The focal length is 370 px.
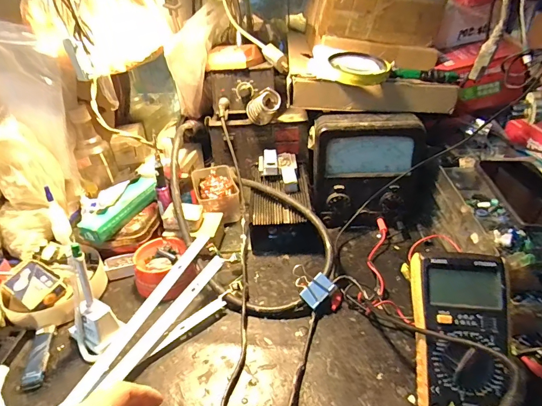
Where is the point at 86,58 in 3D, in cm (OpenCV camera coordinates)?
(-25.3, -19.8, 50.2)

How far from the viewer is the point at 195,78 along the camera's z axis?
25.16 inches

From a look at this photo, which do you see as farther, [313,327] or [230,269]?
[230,269]

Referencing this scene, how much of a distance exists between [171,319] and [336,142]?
34.4 centimetres

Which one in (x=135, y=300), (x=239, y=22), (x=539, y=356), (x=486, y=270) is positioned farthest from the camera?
(x=239, y=22)

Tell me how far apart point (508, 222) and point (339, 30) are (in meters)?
0.393

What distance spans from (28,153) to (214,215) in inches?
11.42

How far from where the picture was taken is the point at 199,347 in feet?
1.454

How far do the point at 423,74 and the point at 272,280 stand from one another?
0.383 m

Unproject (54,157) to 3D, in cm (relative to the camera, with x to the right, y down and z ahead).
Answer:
(-35.0, -7.3, 59.1)

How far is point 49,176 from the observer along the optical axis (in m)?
0.570

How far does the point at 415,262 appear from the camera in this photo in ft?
1.293

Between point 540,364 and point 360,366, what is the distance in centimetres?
19.0

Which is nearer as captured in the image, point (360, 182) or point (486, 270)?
point (486, 270)

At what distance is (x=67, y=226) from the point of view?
576mm

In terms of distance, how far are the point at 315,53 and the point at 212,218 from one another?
1.043ft

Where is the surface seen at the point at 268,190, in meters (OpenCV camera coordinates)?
(-0.005, -0.020, 0.603)

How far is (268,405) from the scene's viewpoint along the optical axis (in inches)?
15.17

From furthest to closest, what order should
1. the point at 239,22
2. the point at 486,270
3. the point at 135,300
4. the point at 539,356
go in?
1. the point at 239,22
2. the point at 135,300
3. the point at 539,356
4. the point at 486,270

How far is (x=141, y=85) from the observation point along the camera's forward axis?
121.3 cm

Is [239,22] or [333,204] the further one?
[239,22]

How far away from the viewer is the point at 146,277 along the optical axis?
510 mm

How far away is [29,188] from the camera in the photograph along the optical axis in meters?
0.543
